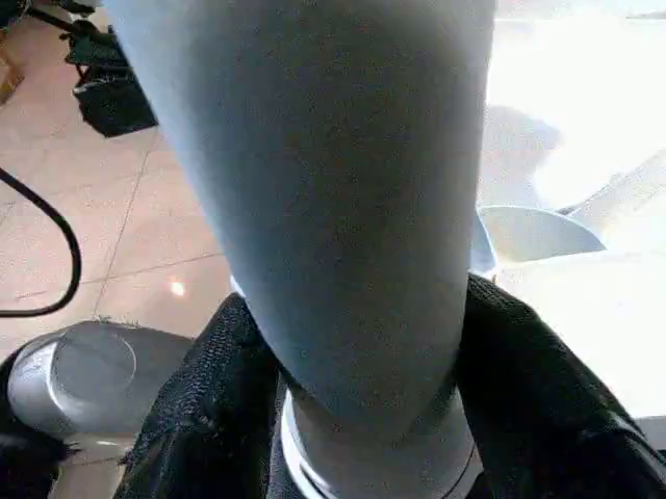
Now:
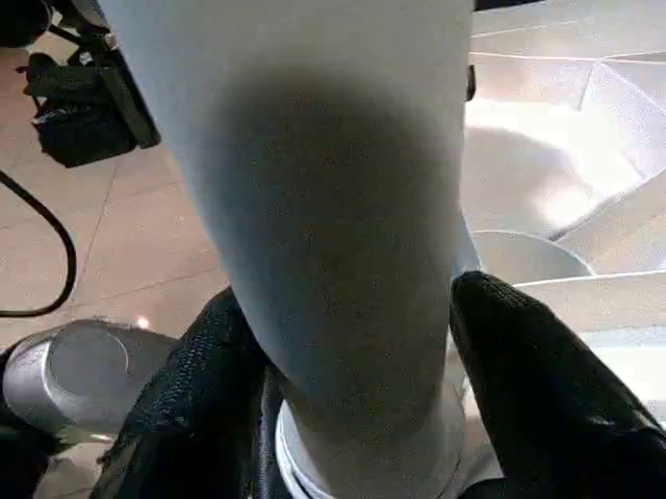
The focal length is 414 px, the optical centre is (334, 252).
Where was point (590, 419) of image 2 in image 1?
on the gripper
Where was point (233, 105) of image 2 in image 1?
on the gripper
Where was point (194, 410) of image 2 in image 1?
on the gripper
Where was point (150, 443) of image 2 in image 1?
on the gripper
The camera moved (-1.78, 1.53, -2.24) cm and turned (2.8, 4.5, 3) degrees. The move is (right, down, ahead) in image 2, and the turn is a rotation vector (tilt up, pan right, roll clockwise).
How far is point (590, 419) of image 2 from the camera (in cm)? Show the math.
In image 1: it moves with the camera, so can't triangulate
Depth by eye ≈ 6.0 cm
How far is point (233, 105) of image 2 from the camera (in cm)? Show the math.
In image 1: it moves with the camera, so can't triangulate
Depth by eye ≈ 4.9 cm
